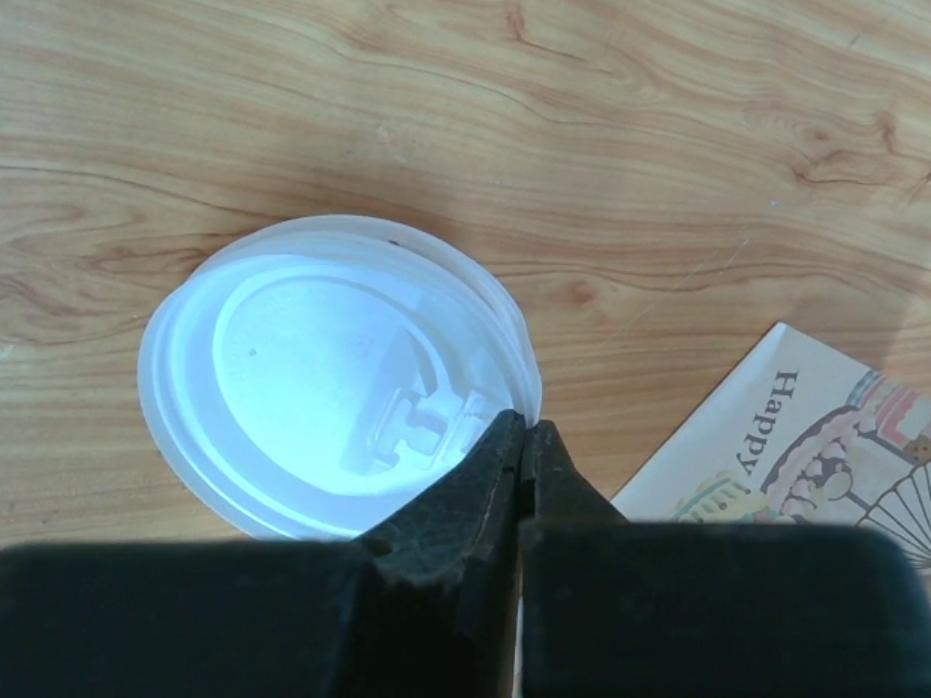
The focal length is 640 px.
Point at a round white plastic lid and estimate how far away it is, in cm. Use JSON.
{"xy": [334, 363], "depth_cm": 16.4}
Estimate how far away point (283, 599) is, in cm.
3.2
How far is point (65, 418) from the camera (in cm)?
15.7
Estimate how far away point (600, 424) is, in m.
0.244
